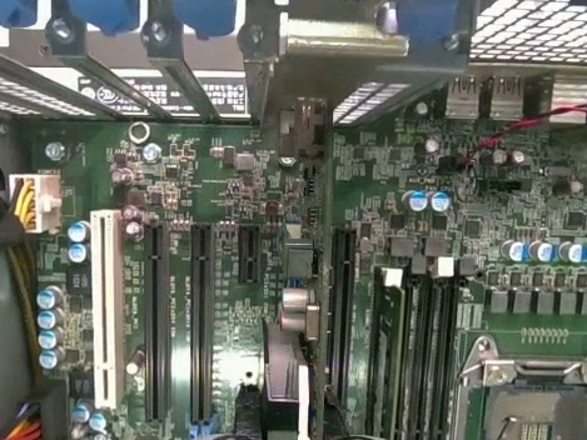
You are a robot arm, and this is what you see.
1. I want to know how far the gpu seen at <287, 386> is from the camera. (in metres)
0.126 m.
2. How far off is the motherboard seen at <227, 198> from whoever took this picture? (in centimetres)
21.5 cm.
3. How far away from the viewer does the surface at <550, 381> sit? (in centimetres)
22.8 cm.
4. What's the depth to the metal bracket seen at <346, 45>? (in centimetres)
10.1 cm.
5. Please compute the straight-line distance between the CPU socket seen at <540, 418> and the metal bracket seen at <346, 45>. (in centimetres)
20.9 cm.
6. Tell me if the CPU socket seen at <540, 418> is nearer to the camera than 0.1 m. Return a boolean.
False
